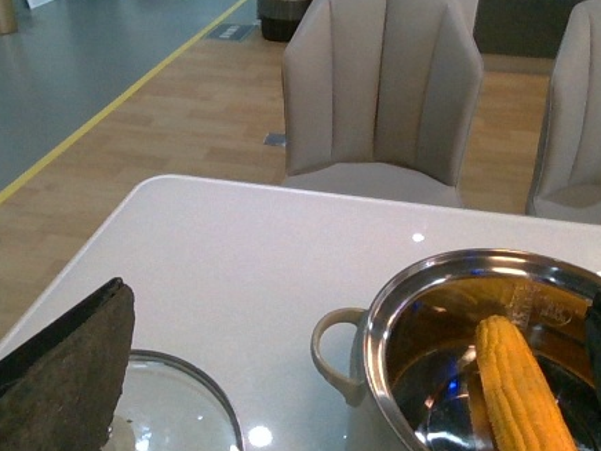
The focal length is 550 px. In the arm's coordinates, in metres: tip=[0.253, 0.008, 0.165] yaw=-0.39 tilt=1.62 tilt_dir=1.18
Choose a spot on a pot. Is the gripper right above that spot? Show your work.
Pot: at (370, 442)
Going straight down, the gripper lands: below the image
Gap right in the image ≈ 0.038 m
Gap up in the image ≈ 0.162 m
Image right, in the arm's axes = (cos(yaw), sin(yaw)) = (cos(-0.39), sin(-0.39)) = (0.925, -0.380)
Image up, in the arm's axes = (-sin(yaw), cos(yaw)) = (0.380, 0.925)
Move = gap right × image right + gap up × image up = 0.038 × (0.925, -0.380) + 0.162 × (0.380, 0.925) = (0.097, 0.135) m
Target = tip + move = (0.253, 0.008) + (0.097, 0.135) = (0.350, 0.143) m
Length of the move = √(0.097² + 0.135²) = 0.166 m
Lined up (within 0.02 m)? 0.166 ≥ 0.02, so no
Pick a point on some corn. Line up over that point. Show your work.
Corn: at (530, 421)
Going straight down, the gripper lands: below the image
Gap right in the image ≈ 0.151 m
Gap up in the image ≈ 0.181 m
Image right, in the arm's axes = (cos(yaw), sin(yaw)) = (cos(-0.39), sin(-0.39)) = (0.925, -0.380)
Image up, in the arm's axes = (-sin(yaw), cos(yaw)) = (0.380, 0.925)
Move = gap right × image right + gap up × image up = 0.151 × (0.925, -0.380) + 0.181 × (0.380, 0.925) = (0.208, 0.110) m
Target = tip + move = (0.253, 0.008) + (0.208, 0.110) = (0.461, 0.118) m
Length of the move = √(0.208² + 0.110²) = 0.235 m
Lined up before moving (within 0.02 m)? 0.235 ≥ 0.02, so no
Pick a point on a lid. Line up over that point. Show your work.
Lid: at (178, 447)
Going straight down, the gripper lands: below the image
Gap right in the image ≈ -0.109 m
Gap up in the image ≈ 0.231 m
Image right, in the arm's axes = (cos(yaw), sin(yaw)) = (cos(-0.39), sin(-0.39)) = (0.925, -0.380)
Image up, in the arm's axes = (-sin(yaw), cos(yaw)) = (0.380, 0.925)
Move = gap right × image right + gap up × image up = -0.109 × (0.925, -0.380) + 0.231 × (0.380, 0.925) = (-0.013, 0.255) m
Target = tip + move = (0.253, 0.008) + (-0.013, 0.255) = (0.240, 0.263) m
Length of the move = √((-0.013)² + 0.255²) = 0.255 m
Lined up before moving (within 0.02 m)? 0.255 ≥ 0.02, so no
